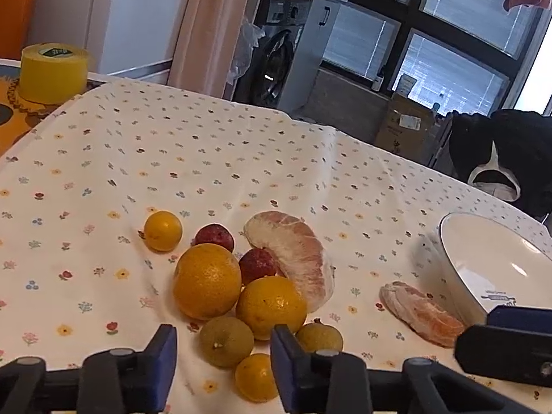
Q1. If the camera were pointing due north, would the round orange fruit @ (206, 276) be east or west of the yellow tape roll?
A1. east

Q2. Would shifting the small yellow fruit @ (162, 227) to the left, in the camera's view, reduce its clearance from the peeled pomelo wedge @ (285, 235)?
A2. no

Q3. Which way would a fan aimed from the peeled pomelo wedge at the yellow tape roll push the air, right or left as seen by the camera?
A3. left

Q4. Seen through the back of a slide of this image, which side holds the plate @ (493, 268), right or left?
A4. left

Q5. Suppose the right arm holds the yellow tape roll and the left arm holds the small yellow fruit @ (162, 227), each across its width. Which arm has its fingers closer together, right arm or left arm?
A5. left arm

Q6. Would the small yellow fruit @ (162, 227) slide through a gap that the yellow tape roll only barely fits through?
A6. yes

